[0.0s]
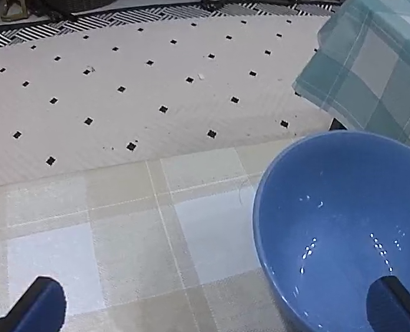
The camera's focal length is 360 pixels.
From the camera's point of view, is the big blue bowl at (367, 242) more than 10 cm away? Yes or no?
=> Yes.
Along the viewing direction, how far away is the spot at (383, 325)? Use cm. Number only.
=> 9.2
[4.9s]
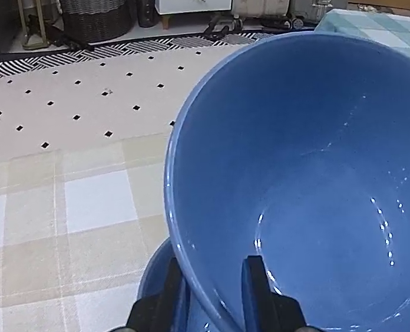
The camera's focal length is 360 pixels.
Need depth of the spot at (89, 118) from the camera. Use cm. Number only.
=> 109.1
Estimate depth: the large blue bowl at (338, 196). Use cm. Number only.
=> 19.7
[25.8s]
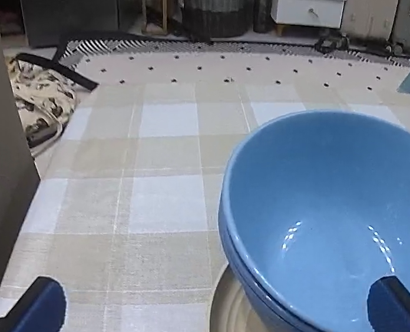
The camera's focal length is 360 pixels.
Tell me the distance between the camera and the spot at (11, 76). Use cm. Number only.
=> 102.8
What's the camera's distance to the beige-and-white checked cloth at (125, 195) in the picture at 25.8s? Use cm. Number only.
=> 35.7
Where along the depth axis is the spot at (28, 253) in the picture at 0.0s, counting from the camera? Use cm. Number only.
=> 26.6
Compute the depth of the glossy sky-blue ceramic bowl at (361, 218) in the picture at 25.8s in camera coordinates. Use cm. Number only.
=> 24.4
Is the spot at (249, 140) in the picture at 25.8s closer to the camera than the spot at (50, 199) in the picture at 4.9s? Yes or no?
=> Yes.
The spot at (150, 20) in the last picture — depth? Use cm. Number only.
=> 184.1
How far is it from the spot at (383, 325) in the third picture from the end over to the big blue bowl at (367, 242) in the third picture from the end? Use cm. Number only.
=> 18.5
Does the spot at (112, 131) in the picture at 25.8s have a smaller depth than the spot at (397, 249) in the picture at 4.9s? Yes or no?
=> No.
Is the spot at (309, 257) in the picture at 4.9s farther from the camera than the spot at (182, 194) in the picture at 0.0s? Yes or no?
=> No.
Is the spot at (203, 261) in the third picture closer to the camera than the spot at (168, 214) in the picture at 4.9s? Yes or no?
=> No.
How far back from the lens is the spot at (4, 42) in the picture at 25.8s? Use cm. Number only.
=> 162.5
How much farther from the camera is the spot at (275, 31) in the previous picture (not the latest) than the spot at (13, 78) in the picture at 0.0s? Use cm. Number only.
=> 66.5
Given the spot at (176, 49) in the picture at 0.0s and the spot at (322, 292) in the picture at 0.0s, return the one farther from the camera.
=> spot at (176, 49) in the picture at 0.0s
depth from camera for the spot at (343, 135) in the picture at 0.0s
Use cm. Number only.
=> 25.1
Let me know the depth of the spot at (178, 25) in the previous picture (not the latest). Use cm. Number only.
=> 165.2
